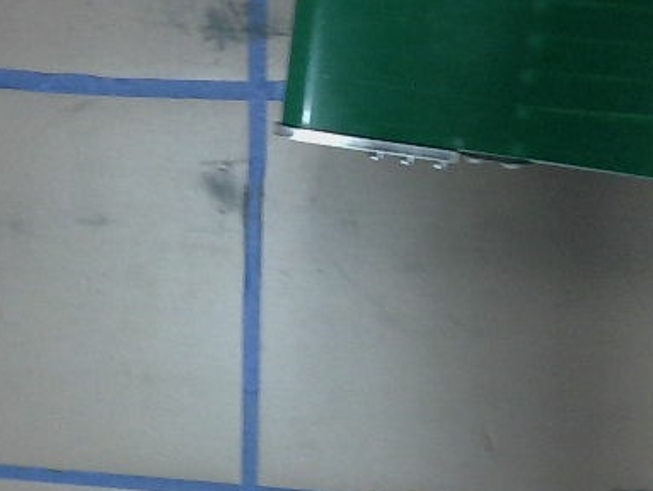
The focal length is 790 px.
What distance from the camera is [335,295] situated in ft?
1.463

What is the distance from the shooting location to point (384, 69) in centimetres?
34.2

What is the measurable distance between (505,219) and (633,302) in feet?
0.279

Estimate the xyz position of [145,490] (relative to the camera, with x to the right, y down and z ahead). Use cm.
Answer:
(-11.0, 14.9, 48.2)

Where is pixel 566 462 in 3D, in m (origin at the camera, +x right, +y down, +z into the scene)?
(0.139, 0.126, 0.465)

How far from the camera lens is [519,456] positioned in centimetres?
46.5

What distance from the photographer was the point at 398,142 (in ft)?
1.138

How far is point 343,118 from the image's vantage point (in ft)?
1.136

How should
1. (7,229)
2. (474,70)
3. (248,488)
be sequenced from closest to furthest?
(474,70) < (7,229) < (248,488)

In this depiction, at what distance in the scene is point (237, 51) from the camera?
0.413 metres

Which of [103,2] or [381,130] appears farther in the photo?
[103,2]

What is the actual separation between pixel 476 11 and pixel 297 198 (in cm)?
14.6

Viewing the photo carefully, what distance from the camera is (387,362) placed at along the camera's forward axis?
0.455 meters

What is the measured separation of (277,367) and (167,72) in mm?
177

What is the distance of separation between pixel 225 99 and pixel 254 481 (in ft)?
0.748

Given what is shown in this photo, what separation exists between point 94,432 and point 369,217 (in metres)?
0.211

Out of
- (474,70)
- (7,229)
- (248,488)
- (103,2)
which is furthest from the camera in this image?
(248,488)

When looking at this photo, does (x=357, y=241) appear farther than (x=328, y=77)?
Yes

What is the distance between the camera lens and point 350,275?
44.3 centimetres

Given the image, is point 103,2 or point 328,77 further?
point 103,2

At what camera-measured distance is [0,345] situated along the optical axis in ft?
1.516

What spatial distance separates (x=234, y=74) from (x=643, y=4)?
200mm

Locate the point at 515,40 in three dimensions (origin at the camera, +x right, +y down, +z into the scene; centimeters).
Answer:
(8.1, -8.8, 33.7)
